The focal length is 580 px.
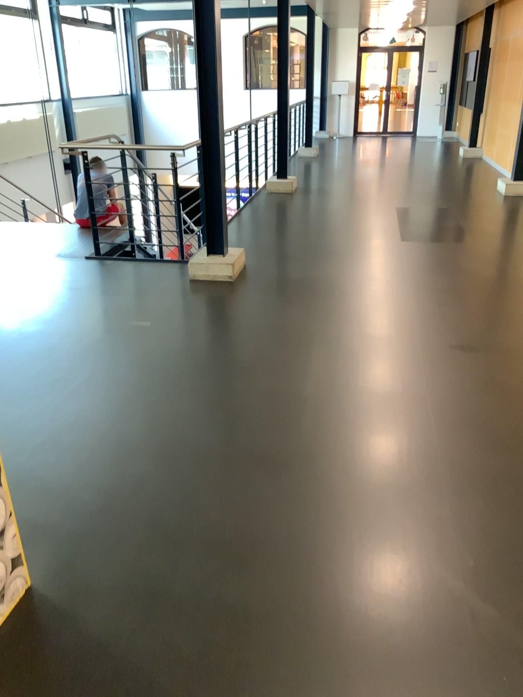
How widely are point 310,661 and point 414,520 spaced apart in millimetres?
716

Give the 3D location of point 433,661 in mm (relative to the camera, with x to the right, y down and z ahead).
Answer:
(483, 898, 1626)

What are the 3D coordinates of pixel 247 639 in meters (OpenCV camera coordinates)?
(-0.04, 0.87, 1.70)

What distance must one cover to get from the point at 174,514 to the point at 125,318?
2042 millimetres

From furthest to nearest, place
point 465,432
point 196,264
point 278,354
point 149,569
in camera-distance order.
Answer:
point 196,264
point 278,354
point 465,432
point 149,569

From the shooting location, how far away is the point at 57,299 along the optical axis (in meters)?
4.34

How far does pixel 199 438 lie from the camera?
105 inches

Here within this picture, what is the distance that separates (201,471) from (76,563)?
0.63 meters

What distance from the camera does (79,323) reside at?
3895 millimetres

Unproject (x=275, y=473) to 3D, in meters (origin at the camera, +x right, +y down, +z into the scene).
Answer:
(0.06, 0.55, 2.42)

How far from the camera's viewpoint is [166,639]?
66.9 inches

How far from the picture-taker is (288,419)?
279 centimetres

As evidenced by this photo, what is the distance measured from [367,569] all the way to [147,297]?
292cm

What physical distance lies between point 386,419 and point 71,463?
1.46 meters

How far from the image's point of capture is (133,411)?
287 cm

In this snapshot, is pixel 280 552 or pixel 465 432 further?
pixel 465 432

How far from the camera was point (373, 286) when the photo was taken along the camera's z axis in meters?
4.48

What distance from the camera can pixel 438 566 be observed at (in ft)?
6.39

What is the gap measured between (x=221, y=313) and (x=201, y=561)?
7.45 ft

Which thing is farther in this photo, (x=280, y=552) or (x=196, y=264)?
(x=196, y=264)

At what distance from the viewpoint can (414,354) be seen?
3.44 m

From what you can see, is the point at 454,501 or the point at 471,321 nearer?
the point at 454,501

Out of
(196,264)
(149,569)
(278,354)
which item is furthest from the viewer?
(196,264)
